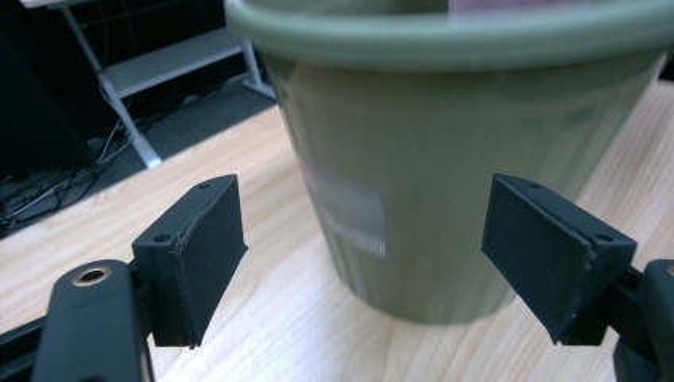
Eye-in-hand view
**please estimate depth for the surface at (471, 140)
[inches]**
around 5.0 in

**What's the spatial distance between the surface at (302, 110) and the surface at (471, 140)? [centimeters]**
around 7.0 cm

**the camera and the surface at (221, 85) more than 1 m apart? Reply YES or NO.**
YES

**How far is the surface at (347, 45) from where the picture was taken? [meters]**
around 0.105 m

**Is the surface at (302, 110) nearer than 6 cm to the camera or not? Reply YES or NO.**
NO

